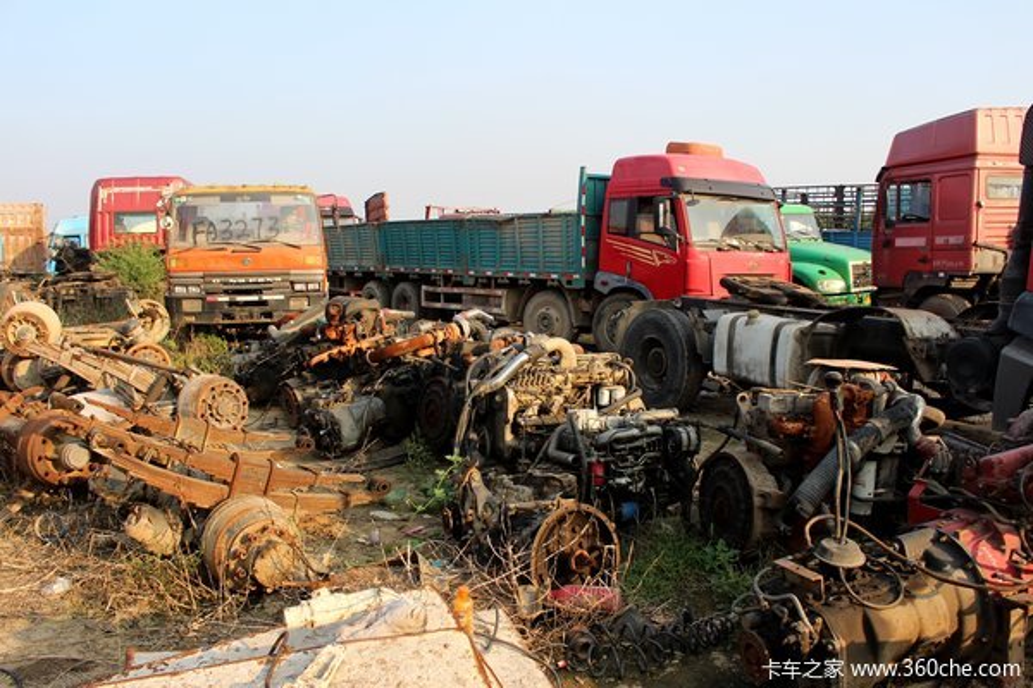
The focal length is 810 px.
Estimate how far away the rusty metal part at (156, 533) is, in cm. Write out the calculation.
Edges: (124, 521), (180, 548)
True span ≈ 33.1 cm
Apparent span = √((180 - 124)² + (548 - 521)²) = 62 px
Depth = focal length · true span / apparent span = 810 · 33.1 / 62 = 432.4 cm
